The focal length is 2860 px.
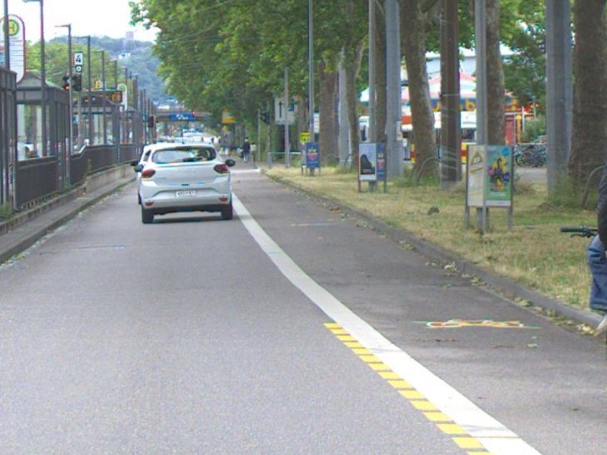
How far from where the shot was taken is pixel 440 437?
15.8 metres

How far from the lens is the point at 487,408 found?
57.1ft

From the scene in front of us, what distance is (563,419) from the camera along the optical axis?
1682 cm

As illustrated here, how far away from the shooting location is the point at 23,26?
56.1 m

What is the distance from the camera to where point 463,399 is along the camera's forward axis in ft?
58.8

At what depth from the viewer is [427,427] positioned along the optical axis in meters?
16.2

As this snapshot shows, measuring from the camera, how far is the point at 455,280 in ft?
105
